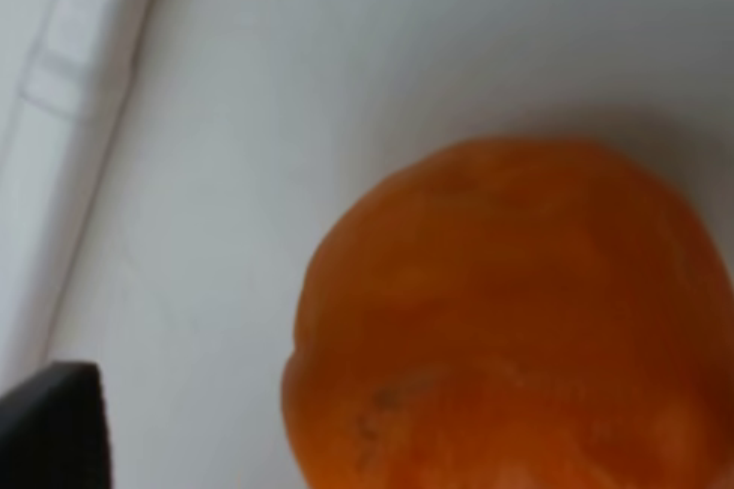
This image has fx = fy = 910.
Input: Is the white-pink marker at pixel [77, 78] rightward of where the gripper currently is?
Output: no
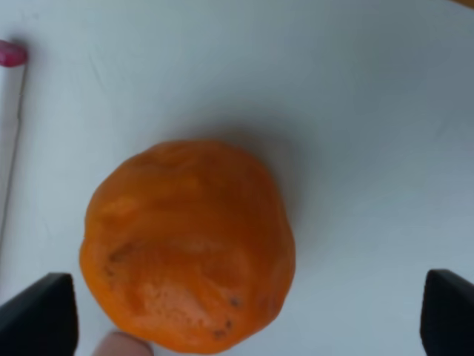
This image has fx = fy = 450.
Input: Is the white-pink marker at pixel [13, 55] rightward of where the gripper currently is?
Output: no
